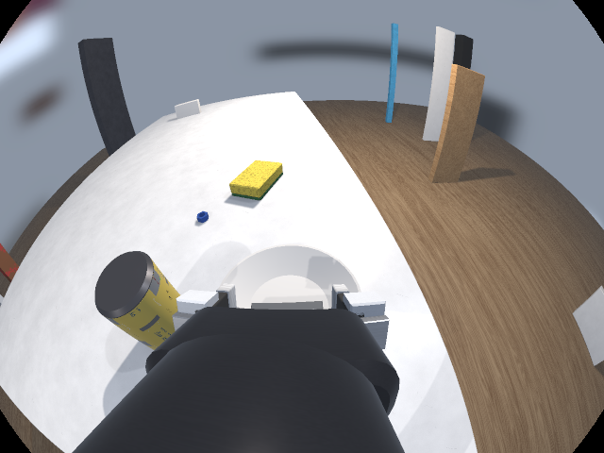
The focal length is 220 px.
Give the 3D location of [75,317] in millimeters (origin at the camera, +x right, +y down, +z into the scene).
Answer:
(-380, 153, 204)

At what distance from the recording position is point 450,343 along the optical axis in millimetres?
676

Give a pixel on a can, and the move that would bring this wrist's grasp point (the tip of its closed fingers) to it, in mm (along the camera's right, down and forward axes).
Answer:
[137,298], offset (-117, 6, -8)

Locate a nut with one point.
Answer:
(202, 216)

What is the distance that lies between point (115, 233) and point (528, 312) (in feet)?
5.59

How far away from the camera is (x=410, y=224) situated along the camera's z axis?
1.21m

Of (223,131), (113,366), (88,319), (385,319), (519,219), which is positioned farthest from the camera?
(519,219)

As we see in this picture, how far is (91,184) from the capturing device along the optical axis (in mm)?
579

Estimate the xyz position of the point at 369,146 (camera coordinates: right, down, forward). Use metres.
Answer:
(0.687, -0.812, 2.066)

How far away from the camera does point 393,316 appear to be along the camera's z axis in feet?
0.74

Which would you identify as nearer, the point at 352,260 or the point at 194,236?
the point at 352,260

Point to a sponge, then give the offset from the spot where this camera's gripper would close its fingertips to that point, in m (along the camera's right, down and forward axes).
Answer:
[257, 179], offset (-0.072, -0.139, 0.261)

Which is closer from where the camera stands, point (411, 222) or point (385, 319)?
point (385, 319)

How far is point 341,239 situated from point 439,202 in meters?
1.41

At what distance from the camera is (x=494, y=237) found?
107.5 cm

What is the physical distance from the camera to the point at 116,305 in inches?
4.86

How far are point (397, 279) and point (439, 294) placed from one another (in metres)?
0.82

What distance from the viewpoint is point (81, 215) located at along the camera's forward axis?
0.42 m

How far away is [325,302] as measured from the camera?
242mm

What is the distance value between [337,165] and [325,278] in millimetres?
311
